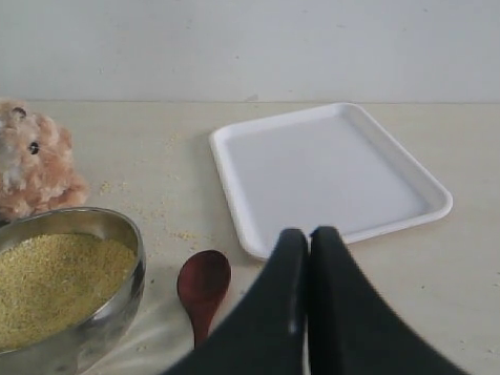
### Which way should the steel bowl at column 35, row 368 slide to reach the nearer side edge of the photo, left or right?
left

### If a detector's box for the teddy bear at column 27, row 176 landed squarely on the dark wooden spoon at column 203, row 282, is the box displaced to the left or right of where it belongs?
right

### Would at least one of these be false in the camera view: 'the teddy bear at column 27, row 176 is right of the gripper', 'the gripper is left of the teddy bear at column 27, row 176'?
yes

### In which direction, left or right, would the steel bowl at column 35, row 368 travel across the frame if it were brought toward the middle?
right

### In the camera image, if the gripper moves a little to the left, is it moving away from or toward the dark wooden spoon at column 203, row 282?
toward

